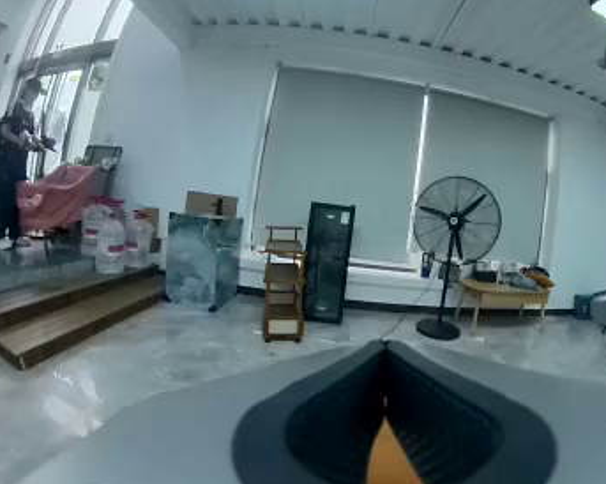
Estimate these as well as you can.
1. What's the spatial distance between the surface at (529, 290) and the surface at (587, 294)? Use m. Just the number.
1.57
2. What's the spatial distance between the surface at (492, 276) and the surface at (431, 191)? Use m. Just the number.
1.16
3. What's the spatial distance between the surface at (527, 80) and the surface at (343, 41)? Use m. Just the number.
2.28
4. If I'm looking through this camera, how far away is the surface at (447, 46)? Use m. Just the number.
2.16
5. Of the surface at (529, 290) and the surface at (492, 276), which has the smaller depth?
surface at (529, 290)
